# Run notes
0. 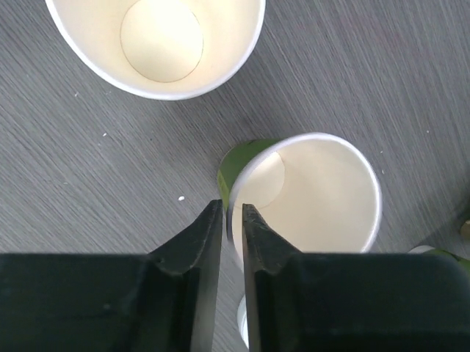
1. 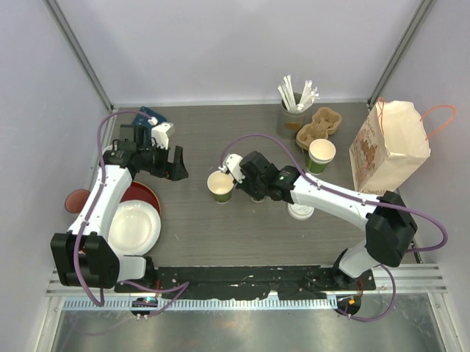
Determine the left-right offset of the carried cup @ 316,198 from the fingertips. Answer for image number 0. 5.9 cm to the right
